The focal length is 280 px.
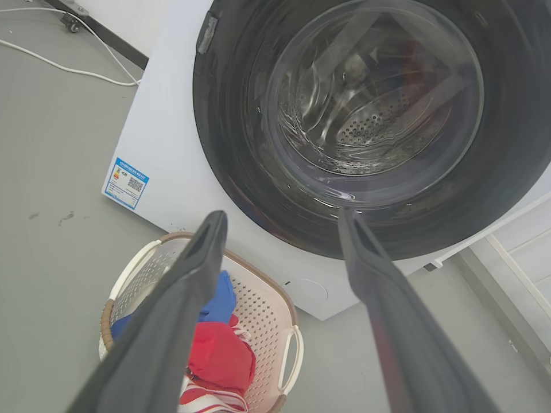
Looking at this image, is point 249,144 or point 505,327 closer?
point 249,144

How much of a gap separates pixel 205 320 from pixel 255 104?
1.105ft

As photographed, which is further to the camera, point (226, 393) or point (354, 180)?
point (354, 180)

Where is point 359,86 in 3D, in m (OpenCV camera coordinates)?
(0.128, -0.184, 0.417)

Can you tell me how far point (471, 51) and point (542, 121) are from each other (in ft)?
0.410

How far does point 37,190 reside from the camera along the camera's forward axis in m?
0.572

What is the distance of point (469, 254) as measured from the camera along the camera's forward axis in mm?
1630

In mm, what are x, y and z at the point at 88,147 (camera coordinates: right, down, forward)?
(-453, -143, 700)

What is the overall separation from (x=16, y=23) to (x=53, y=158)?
55.3cm

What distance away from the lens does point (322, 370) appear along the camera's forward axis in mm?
681

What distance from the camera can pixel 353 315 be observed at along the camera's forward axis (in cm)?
85.6

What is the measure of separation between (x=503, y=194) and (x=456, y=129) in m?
0.115

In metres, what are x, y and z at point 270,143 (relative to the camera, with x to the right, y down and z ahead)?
(-0.009, -0.104, 0.466)

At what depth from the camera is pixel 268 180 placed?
47.2cm

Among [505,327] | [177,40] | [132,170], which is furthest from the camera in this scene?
[505,327]

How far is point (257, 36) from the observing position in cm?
35.3

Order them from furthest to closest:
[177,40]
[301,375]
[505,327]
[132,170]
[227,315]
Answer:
[505,327]
[301,375]
[132,170]
[227,315]
[177,40]

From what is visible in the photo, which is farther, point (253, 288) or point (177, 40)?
point (253, 288)

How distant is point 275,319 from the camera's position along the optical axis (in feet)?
1.852

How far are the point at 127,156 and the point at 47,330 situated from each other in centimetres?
30.8

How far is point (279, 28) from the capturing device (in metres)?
0.351

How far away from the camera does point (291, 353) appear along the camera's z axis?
2.113 ft

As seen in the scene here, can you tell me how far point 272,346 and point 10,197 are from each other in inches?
22.22
